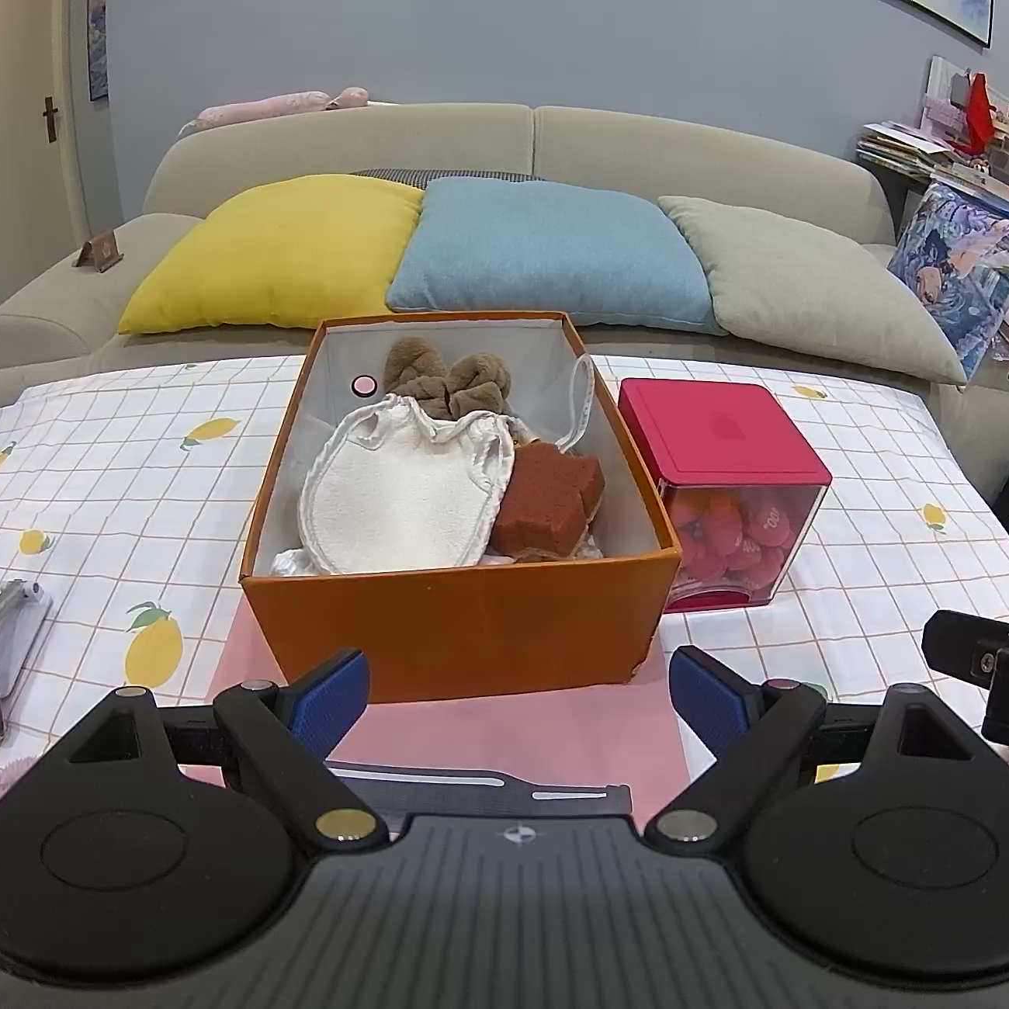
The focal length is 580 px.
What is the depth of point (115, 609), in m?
0.35
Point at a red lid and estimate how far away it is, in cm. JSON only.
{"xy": [722, 431], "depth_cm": 34.7}
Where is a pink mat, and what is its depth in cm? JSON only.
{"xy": [517, 738], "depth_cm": 31.4}
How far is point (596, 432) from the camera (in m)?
0.39
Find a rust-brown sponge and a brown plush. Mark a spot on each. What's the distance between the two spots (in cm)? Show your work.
Rust-brown sponge: at (552, 501), depth: about 33.7 cm
Brown plush: at (481, 382), depth: about 42.5 cm
Offset across the image: about 10.3 cm
Depth offset = 42.5 - 33.7 = 8.8 cm
Straight-line distance = sqrt(offset across the image^2 + depth offset^2) = sqrt(10.3^2 + 8.8^2) = 13.5 cm
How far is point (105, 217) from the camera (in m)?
2.05
